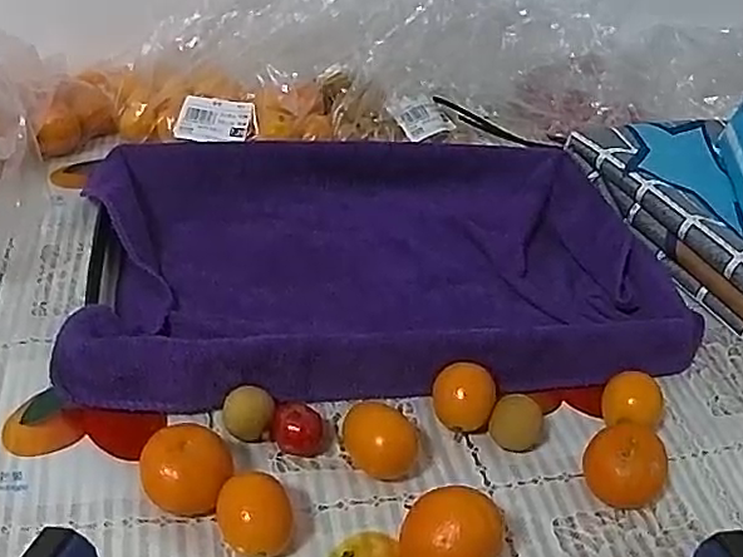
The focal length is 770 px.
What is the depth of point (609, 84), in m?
0.656
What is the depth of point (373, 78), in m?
0.597
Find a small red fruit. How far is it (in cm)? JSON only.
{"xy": [299, 429], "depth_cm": 34.5}
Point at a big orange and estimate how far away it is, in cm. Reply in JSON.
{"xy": [181, 463], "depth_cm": 30.6}
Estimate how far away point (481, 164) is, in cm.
54.5
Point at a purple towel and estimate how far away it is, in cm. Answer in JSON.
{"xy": [299, 271], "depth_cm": 45.4}
